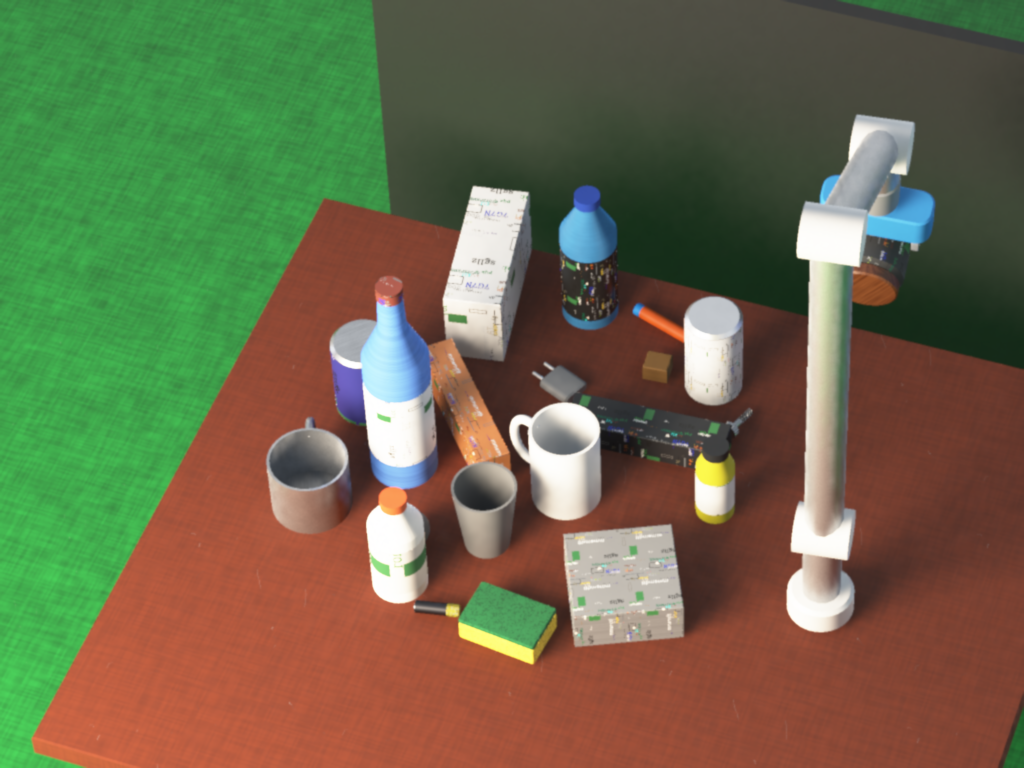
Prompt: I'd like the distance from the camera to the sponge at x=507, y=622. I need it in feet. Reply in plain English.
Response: Its depth is about 13.5ft.

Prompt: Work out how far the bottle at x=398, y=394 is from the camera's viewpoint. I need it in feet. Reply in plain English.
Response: 13.6ft.

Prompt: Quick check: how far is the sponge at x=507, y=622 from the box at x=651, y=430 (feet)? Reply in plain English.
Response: 1.0ft

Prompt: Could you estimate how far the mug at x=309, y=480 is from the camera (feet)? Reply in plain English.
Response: About 14.1ft from the camera.

